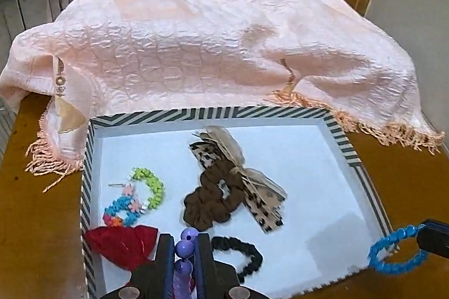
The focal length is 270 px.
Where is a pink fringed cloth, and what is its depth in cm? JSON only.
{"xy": [198, 26], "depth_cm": 30.9}
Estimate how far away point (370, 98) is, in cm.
37.6
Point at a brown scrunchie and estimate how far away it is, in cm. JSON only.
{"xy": [208, 206], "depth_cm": 25.9}
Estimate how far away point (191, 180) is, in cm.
30.0
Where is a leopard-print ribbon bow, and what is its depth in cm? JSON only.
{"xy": [266, 196], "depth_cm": 26.3}
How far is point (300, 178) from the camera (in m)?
0.315
